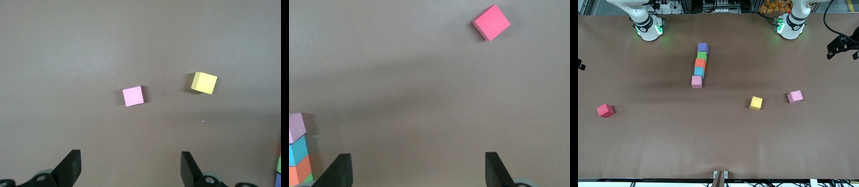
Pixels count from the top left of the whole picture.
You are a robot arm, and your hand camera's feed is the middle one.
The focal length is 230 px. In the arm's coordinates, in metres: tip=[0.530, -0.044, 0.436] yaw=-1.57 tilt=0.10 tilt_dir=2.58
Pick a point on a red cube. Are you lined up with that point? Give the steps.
Red cube: at (491, 23)
Going straight down, the gripper lands at: (437, 63)
Offset right in the picture ≈ 0.126 m
Offset up in the picture ≈ 0.100 m
Picture right, in the arm's axes = (cos(yaw), sin(yaw)) = (cos(-1.57), sin(-1.57)) = (0.001, -1.000)
Picture up, in the arm's axes = (-sin(yaw), cos(yaw)) = (1.000, 0.001)
Move = offset right * picture right + offset up * picture up = 0.126 * (0.001, -1.000) + 0.100 * (1.000, 0.001) = (0.100, -0.126) m
New position = tip + move = (0.530, -0.044) + (0.100, -0.126) = (0.630, -0.170) m
Length of the move = sqrt(0.100^2 + (-0.126)^2) = 0.161 m
Lined up (within 0.02 m)? 0.161 >= 0.02, so no
